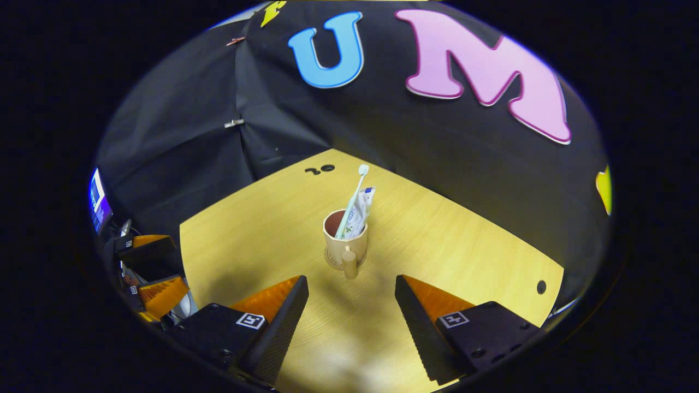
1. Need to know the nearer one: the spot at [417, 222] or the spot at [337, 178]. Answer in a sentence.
The spot at [417, 222] is in front.
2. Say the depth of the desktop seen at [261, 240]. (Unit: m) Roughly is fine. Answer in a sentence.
It's roughly 0.39 m from the lens.
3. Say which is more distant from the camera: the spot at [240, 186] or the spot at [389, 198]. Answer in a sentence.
The spot at [240, 186] is further.
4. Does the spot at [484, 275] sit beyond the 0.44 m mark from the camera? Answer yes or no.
No
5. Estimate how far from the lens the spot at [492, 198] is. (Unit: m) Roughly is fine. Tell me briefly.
About 0.34 m from the camera.
